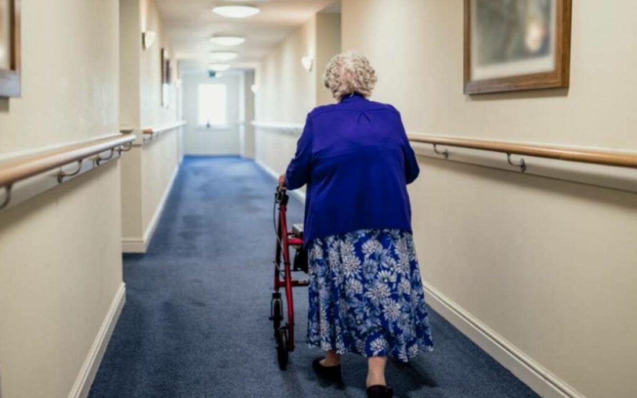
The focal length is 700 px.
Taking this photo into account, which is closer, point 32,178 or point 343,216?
point 32,178

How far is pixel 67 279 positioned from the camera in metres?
2.69

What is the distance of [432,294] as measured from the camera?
441 cm

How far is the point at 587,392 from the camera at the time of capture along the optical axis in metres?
2.65

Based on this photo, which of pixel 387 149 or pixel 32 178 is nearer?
pixel 32 178

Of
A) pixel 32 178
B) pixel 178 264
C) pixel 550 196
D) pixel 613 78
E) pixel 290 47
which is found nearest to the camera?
pixel 32 178

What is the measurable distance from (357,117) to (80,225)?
4.17 ft

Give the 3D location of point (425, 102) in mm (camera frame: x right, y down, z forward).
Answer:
(683, -612, 4473)

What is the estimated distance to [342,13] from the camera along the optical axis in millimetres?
6914

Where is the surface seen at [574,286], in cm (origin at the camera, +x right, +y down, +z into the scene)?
(99, 34, 273)

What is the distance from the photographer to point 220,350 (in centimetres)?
362

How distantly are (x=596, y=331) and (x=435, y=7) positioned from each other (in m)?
2.40

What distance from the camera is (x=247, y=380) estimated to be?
10.5 feet

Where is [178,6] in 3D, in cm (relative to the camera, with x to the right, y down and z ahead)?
(-164, -225, 821)

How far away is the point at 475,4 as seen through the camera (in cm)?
361

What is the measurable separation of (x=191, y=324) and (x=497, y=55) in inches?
88.4

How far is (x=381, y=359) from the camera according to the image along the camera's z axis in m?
2.94

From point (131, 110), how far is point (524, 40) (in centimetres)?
396

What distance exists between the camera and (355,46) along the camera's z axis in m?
6.41

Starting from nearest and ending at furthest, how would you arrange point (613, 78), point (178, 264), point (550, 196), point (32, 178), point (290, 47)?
point (32, 178), point (613, 78), point (550, 196), point (178, 264), point (290, 47)

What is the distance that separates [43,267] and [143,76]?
444cm

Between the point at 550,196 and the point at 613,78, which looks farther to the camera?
the point at 550,196

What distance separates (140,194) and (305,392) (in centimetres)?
369
